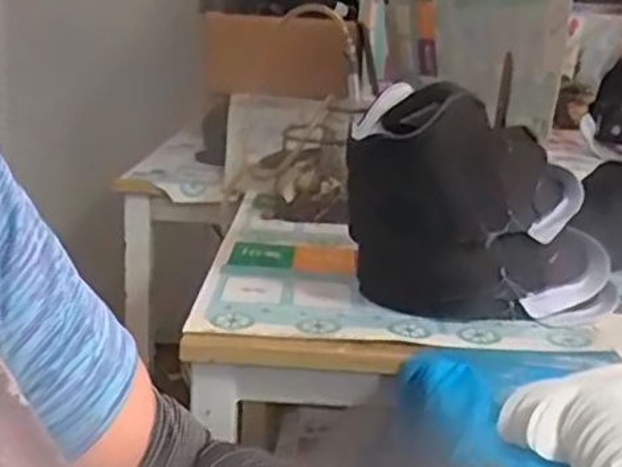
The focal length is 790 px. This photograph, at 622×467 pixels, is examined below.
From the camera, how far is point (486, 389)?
2.024 feet

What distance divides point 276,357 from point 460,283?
20.4 centimetres

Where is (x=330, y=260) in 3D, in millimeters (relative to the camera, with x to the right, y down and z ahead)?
(24, 33, 946)

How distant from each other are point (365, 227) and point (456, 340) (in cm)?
14.6

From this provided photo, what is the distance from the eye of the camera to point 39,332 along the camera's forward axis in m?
0.295

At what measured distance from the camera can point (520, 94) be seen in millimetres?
1179

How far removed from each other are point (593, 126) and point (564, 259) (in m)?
0.911

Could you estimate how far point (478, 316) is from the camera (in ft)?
2.555

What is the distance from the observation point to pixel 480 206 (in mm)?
726

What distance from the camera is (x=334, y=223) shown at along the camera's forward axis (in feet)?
3.378

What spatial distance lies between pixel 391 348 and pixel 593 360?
18.2 centimetres

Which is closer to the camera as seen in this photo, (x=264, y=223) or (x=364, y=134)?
(x=364, y=134)

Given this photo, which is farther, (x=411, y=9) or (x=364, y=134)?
(x=411, y=9)

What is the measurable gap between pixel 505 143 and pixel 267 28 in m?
0.936

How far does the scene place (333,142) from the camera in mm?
1075

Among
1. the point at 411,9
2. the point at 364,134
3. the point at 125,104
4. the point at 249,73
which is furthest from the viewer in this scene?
the point at 125,104

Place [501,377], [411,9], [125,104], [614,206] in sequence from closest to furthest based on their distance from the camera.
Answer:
1. [501,377]
2. [614,206]
3. [411,9]
4. [125,104]

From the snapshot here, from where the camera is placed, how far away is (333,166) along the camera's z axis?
1.091m

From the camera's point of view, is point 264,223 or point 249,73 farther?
point 249,73

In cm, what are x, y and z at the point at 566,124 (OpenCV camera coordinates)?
(61.4, -26.3, 187.1)

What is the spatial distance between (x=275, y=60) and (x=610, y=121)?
2.264 ft

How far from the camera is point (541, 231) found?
797mm

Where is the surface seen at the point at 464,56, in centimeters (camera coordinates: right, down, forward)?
(25.8, -29.7, 131.5)
